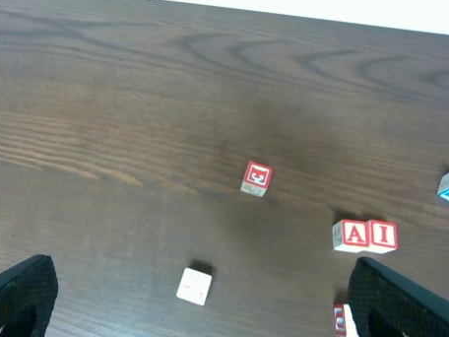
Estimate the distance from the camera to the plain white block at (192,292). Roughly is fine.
33cm
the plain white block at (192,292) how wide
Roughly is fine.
3cm
